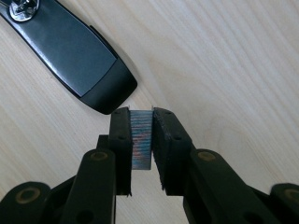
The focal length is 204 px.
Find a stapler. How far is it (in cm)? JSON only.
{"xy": [66, 51], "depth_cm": 16.2}
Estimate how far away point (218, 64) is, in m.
0.168
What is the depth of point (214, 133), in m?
0.177
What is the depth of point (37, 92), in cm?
18.4
